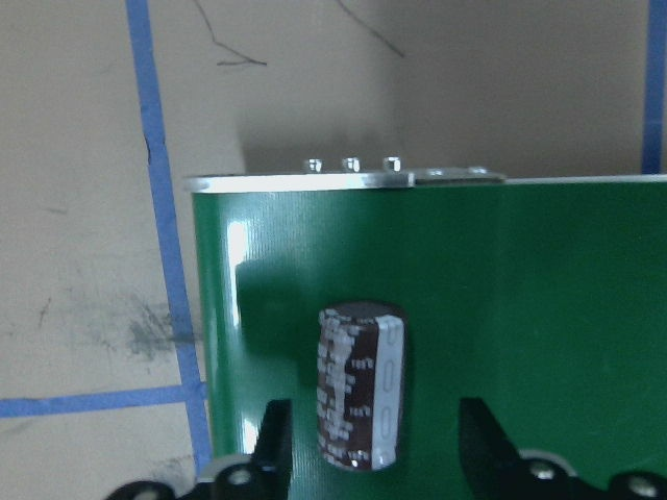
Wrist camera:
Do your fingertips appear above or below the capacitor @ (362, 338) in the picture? The fingertips appear below the capacitor @ (362, 338) in the picture.
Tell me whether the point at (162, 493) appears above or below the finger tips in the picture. The point at (162, 493) appears below the finger tips in the picture.
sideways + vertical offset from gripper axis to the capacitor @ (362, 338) The gripper should go 3 millimeters left and 26 millimeters up.
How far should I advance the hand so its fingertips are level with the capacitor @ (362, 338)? 14 millimeters from the fingertips.
